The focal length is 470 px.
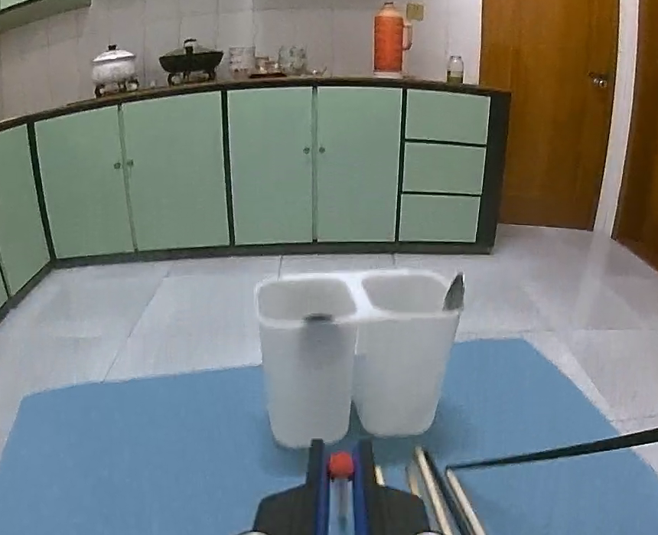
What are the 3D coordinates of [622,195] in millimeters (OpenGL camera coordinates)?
(1783, 510, -2477)

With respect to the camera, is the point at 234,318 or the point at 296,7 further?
the point at 296,7

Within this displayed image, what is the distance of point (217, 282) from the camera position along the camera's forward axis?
189.3 centimetres

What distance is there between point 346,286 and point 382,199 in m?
1.737

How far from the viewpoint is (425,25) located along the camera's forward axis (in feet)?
7.383

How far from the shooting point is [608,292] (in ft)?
6.100

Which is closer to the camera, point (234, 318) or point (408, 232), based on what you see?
point (234, 318)

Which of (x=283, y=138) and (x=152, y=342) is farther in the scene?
(x=283, y=138)

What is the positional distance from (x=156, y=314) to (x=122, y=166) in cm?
75.8

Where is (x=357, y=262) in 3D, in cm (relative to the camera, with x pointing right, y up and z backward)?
(12.5, 2.4, -205.5)

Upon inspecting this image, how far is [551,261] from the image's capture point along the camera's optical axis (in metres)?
2.170

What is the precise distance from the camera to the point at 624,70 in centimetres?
227.2

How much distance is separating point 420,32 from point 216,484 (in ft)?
8.139

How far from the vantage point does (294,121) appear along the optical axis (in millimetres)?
1908

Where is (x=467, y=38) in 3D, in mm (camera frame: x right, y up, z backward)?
(732, 1274, -2281)

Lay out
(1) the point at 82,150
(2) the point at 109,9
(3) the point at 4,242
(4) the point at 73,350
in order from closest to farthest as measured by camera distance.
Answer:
(4) the point at 73,350
(3) the point at 4,242
(1) the point at 82,150
(2) the point at 109,9

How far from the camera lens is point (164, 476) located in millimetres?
331

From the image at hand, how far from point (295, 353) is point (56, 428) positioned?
0.257 m

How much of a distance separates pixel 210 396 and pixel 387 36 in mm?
1834

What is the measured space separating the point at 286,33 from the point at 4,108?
1.732m

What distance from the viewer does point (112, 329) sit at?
1.550m

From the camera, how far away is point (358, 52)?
2.306 metres

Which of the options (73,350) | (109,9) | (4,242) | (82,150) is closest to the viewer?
(73,350)
